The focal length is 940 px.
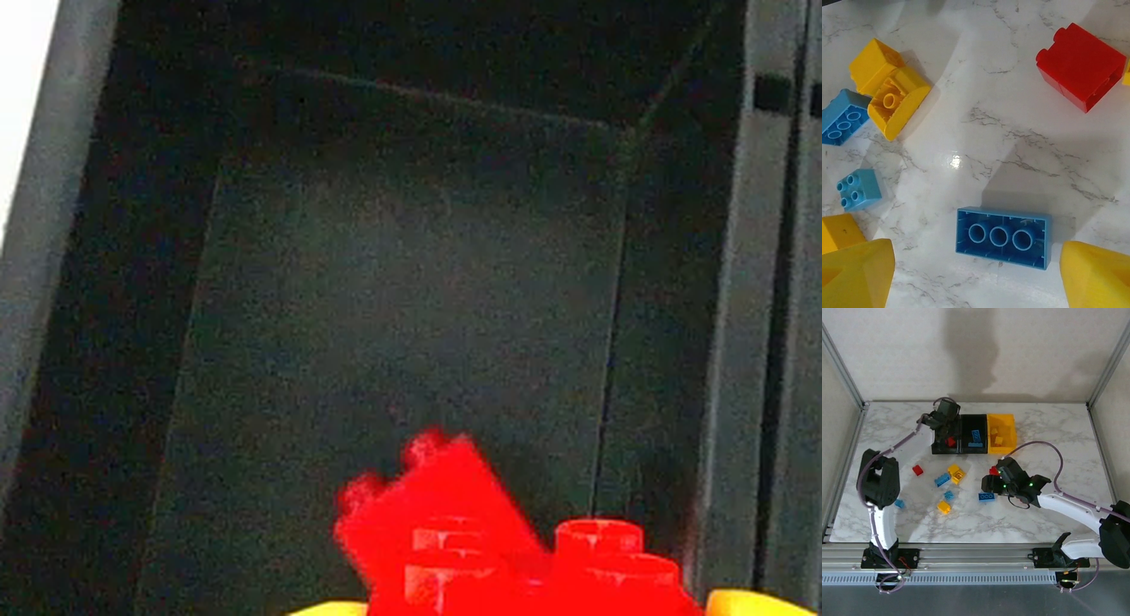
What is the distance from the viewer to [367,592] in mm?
209

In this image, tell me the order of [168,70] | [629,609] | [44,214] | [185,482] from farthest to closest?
[185,482], [168,70], [44,214], [629,609]

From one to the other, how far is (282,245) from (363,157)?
0.095 feet

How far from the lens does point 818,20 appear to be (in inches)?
6.17

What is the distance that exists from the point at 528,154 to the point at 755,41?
8.1 cm

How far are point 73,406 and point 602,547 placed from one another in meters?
0.104

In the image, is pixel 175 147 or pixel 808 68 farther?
pixel 175 147

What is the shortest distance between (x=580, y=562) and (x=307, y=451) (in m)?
0.138

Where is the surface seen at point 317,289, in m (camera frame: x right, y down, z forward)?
(-0.021, -0.004, 0.225)

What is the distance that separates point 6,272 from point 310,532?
0.307 feet

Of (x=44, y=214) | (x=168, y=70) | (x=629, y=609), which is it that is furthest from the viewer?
(x=168, y=70)

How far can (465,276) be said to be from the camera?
226mm

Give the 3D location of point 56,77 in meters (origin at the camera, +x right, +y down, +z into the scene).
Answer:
(-0.054, -0.035, 0.153)

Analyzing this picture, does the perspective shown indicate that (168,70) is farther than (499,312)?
No

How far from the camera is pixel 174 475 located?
215 millimetres

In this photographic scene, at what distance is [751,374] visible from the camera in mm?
144

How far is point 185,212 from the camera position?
0.210 m

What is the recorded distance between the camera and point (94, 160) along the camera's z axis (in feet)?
0.509

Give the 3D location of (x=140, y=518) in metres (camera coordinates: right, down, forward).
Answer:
(-0.057, 0.045, 0.206)

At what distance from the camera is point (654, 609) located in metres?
0.075

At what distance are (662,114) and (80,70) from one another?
120 mm

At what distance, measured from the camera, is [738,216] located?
0.491 ft

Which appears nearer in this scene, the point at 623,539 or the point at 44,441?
the point at 623,539
